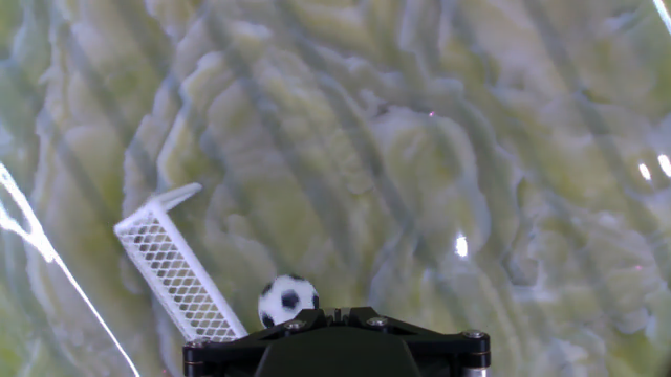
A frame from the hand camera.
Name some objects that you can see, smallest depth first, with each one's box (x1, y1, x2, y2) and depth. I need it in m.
1. black and white soccer ball: [258, 274, 319, 328]; 0.286 m
2. white toy soccer goal: [114, 183, 247, 342]; 0.292 m

